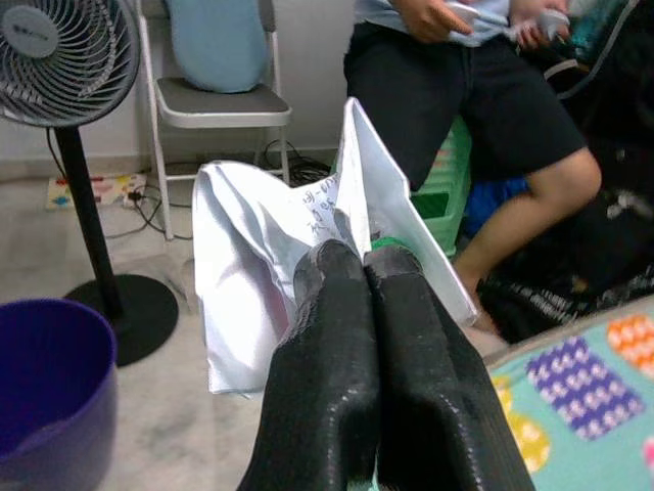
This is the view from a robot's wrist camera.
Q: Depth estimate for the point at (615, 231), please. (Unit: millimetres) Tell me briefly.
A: The depth of the point at (615, 231) is 1034 mm.
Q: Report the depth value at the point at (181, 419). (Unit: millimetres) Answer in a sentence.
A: From the viewpoint of this photo, the point at (181, 419) is 838 mm away.
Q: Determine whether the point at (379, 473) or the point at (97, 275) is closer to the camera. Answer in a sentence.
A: Of the point at (379, 473) and the point at (97, 275), the lower depth value goes to the point at (379, 473).
